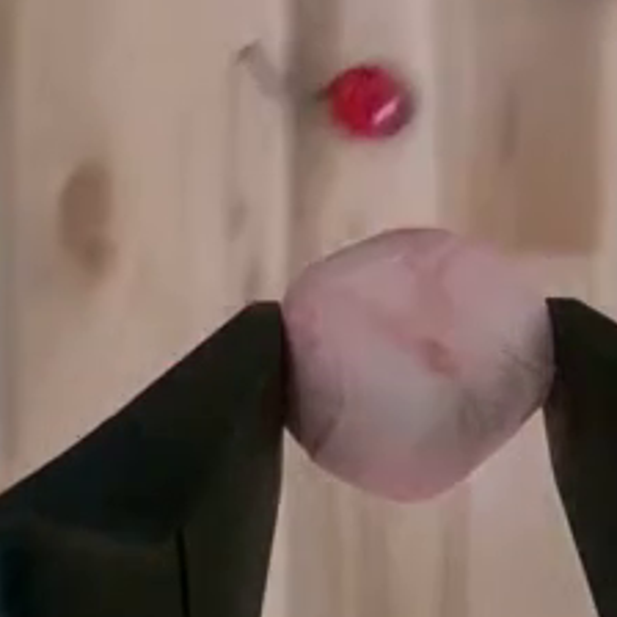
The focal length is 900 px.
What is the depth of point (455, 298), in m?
0.10
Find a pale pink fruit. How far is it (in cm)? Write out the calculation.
Location: (414, 356)
Endpoints: (410, 229), (429, 498)
Apparent span = sqrt((429 - 410)^2 + (498 - 229)^2) = 270 px
Actual span: about 3.0 cm
Depth = focal length * actual span / apparent span = 900 * 3.0 / 270 = 10.0 cm
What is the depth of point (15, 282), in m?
0.28
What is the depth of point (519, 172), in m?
0.25
